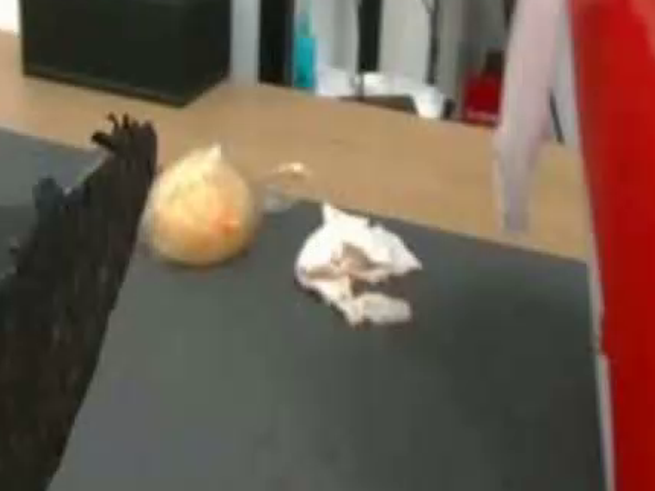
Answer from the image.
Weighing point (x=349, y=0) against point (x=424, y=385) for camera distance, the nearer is point (x=424, y=385).
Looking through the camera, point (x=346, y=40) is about 165.0 cm away.
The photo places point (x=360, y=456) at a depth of 40.6 cm.
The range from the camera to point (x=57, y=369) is 10.1 cm.
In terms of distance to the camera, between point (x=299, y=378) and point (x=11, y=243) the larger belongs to point (x=299, y=378).
